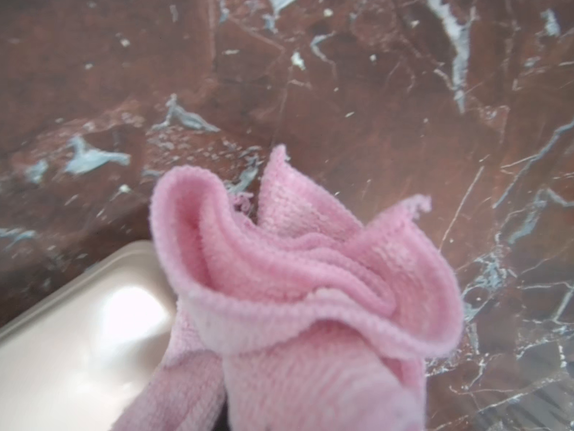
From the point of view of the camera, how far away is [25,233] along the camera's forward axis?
0.10m

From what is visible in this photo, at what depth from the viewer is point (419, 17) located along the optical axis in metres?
0.12

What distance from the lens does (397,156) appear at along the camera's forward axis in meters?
0.14

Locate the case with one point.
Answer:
[58,336]

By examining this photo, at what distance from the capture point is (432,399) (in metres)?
0.20

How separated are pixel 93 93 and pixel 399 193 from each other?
0.15 m

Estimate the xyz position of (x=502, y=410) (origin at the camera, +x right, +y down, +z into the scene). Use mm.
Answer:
(189, 159, 232)

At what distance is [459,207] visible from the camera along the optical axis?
0.16 m

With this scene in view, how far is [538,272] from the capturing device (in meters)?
0.19

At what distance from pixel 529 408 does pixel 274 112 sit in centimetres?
33.1

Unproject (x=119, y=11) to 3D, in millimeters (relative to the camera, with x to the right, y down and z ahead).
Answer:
(-65, -74, 89)

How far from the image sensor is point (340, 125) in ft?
0.41

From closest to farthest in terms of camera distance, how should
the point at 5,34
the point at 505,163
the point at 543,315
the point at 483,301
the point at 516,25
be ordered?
the point at 5,34
the point at 516,25
the point at 505,163
the point at 483,301
the point at 543,315

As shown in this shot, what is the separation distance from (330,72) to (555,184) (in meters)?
0.17

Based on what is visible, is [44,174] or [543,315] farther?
[543,315]

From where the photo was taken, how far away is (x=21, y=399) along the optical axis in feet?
0.30

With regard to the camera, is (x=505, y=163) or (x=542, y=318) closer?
(x=505, y=163)

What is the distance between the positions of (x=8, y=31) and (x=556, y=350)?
0.40 metres
